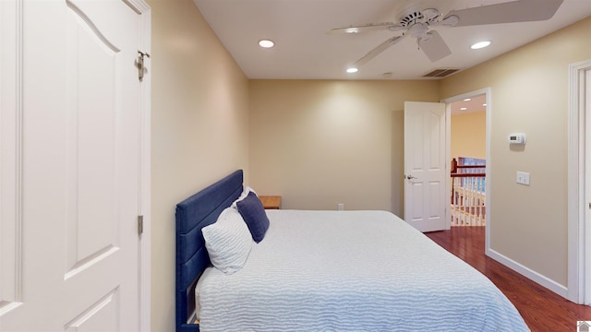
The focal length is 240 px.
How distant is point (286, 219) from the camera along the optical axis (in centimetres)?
262

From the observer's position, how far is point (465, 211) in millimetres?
4488

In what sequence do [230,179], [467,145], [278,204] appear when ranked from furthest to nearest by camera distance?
[467,145] → [278,204] → [230,179]

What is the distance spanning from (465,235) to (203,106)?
4.22 meters

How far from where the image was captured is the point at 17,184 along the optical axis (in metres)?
0.68

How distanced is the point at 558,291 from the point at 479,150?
17.7ft

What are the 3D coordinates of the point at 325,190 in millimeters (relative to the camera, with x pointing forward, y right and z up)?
(3969, 489, -399)

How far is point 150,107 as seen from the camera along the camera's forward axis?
4.17 ft

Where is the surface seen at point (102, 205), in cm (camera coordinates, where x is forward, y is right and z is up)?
(98, -78, -16)

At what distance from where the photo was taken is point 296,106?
154 inches

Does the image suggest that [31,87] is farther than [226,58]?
No

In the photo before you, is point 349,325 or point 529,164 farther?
point 529,164

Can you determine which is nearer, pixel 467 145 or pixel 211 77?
pixel 211 77

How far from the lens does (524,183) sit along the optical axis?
266cm

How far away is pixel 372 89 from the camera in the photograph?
395cm

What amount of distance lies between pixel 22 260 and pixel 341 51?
2889 mm

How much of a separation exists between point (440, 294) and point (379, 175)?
272cm

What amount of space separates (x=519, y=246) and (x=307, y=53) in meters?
3.24

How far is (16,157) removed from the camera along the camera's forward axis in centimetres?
67

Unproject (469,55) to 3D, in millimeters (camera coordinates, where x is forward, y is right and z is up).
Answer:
(2941, 2102, 1333)

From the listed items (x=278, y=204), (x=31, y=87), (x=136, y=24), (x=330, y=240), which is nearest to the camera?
(x=31, y=87)

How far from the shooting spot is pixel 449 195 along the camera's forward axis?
13.1 feet

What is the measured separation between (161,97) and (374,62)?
2.65 m
